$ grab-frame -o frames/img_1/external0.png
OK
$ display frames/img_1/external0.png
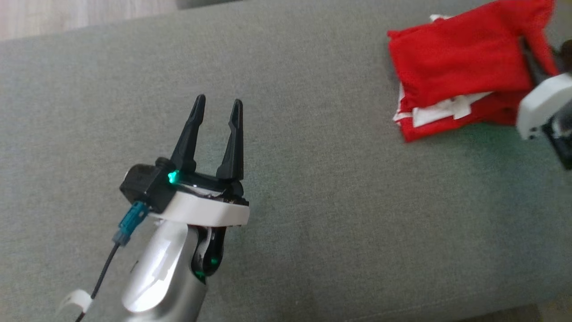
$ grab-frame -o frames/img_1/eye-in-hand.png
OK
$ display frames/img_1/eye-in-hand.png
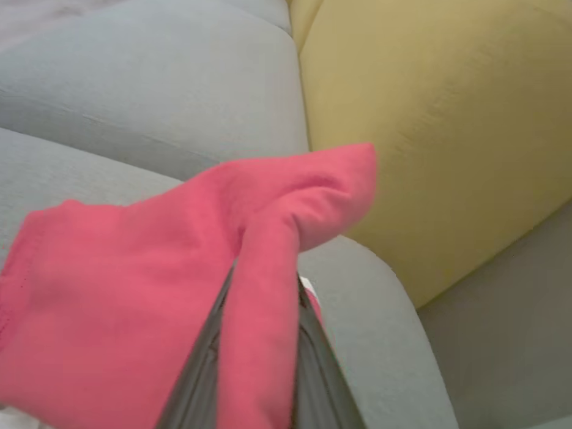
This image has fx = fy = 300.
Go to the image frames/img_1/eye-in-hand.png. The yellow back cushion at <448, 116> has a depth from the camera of 15.1 in.
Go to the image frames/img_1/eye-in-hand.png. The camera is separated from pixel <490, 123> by 15.1 in.
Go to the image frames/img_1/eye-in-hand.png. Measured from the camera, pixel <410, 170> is 16.7 in away.
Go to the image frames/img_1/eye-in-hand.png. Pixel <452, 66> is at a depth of 14.5 in.
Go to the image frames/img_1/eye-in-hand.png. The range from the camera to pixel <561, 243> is 17.8 in.
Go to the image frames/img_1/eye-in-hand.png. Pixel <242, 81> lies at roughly 26.3 in from the camera.
